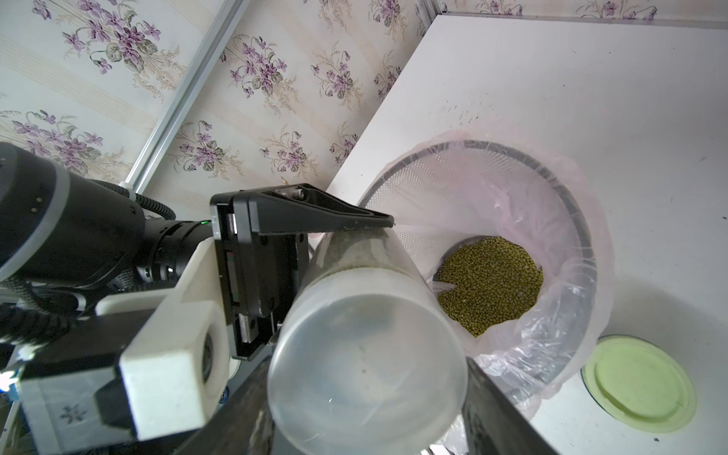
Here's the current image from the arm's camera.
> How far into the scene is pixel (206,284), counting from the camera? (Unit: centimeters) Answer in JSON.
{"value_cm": 12.7}
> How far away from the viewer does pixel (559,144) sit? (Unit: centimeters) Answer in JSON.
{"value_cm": 45.5}
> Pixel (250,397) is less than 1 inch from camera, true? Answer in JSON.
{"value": false}
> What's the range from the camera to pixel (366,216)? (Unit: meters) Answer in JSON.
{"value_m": 0.157}
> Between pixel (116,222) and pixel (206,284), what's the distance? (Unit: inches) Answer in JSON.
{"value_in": 2.9}
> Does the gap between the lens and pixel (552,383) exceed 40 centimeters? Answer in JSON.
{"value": false}
